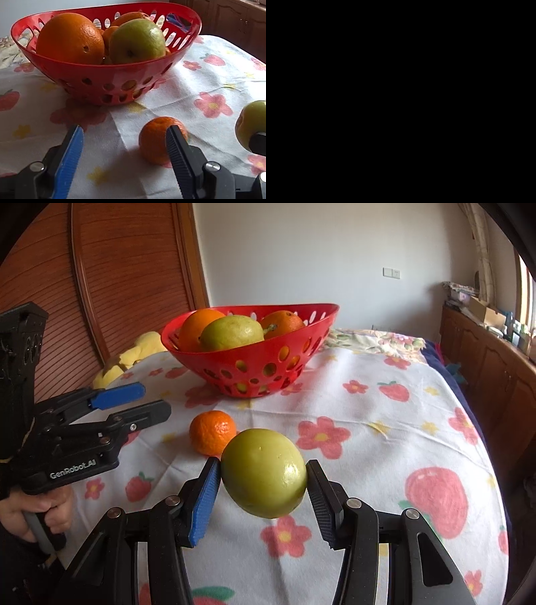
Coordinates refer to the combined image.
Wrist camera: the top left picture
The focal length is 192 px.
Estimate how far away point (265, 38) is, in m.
1.08
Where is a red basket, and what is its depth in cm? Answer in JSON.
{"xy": [108, 73], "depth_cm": 15.8}
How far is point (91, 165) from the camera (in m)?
0.17
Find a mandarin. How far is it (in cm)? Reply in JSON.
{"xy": [159, 139], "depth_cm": 15.7}
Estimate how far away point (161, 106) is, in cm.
24.2
